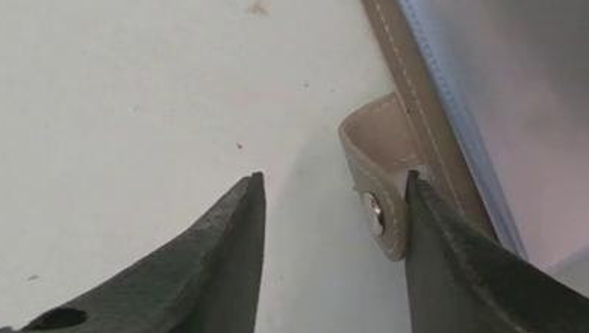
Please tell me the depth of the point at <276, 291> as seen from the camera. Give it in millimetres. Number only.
188

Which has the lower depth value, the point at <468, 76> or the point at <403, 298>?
point at <468, 76>

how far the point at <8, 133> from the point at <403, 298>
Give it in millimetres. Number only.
116

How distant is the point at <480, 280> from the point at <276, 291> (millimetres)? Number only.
108

